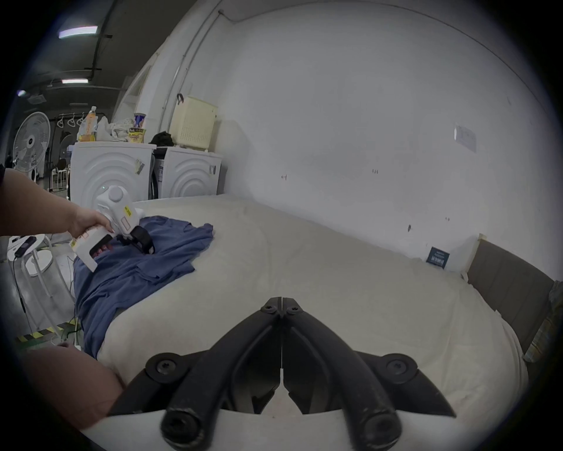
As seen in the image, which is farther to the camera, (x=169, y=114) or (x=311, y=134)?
(x=169, y=114)

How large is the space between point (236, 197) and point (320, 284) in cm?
104.8

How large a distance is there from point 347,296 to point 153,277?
1.559 ft

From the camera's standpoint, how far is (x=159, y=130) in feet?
4.509

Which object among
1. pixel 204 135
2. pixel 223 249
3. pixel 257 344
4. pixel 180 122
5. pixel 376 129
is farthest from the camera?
pixel 204 135

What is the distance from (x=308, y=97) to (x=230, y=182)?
103.4 centimetres

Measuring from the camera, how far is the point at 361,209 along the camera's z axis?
3.398 feet

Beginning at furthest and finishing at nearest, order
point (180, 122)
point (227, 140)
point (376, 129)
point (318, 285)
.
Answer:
point (227, 140) → point (180, 122) → point (376, 129) → point (318, 285)

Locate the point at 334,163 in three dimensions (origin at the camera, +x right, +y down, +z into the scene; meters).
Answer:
(0.366, -0.431, 1.071)

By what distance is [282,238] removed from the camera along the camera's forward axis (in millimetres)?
692

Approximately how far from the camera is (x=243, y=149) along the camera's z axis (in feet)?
4.605

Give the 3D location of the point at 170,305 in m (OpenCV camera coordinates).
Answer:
(-0.213, 0.153, 0.250)

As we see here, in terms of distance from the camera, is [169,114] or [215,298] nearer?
[215,298]

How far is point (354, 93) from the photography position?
890mm

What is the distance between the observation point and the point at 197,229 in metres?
0.508

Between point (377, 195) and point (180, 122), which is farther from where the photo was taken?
point (180, 122)

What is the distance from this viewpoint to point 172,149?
0.911 meters

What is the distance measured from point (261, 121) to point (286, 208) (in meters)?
0.811

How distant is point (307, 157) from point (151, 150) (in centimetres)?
108.7

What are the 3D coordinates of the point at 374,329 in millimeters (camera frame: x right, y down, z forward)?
(209, 233, 291)

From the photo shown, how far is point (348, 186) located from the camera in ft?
3.456

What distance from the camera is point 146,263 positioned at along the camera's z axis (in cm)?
29.5

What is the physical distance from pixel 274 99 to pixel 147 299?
1.568 metres
